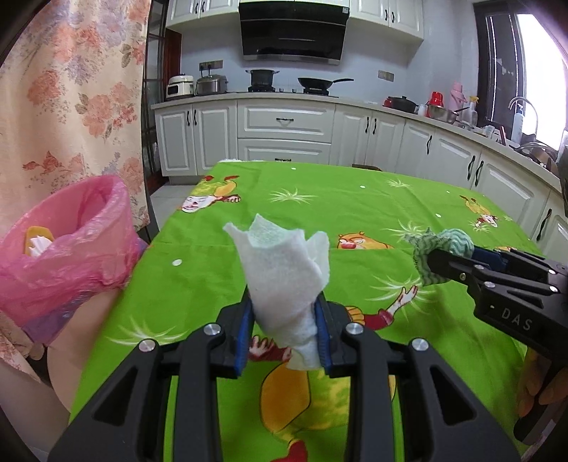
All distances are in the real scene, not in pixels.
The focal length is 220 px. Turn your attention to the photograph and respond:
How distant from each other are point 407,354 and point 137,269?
247 mm

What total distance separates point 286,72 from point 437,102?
136.8 cm

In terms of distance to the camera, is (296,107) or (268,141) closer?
(296,107)

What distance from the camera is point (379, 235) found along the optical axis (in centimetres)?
27.0

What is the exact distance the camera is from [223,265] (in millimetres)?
215

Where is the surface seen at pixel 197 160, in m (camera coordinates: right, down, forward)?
(-0.743, -0.603, 1.719)

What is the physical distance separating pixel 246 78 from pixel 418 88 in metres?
1.641

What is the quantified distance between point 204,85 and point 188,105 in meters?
0.272

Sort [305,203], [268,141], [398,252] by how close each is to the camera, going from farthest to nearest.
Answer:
[268,141], [305,203], [398,252]

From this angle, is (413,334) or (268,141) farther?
(268,141)

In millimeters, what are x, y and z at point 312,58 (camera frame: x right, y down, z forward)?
(267, -1604, 1577)

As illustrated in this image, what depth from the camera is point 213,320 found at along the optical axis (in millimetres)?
163

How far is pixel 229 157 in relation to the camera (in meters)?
1.696

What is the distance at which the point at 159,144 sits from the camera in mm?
1626

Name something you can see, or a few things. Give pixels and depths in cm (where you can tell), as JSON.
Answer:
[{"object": "pink bag", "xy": [66, 256]}, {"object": "white tissue", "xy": [284, 278], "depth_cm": 9.2}]

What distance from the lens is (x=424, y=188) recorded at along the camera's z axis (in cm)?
43.4

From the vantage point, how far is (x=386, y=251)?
0.241 m

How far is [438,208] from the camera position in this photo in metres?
0.353
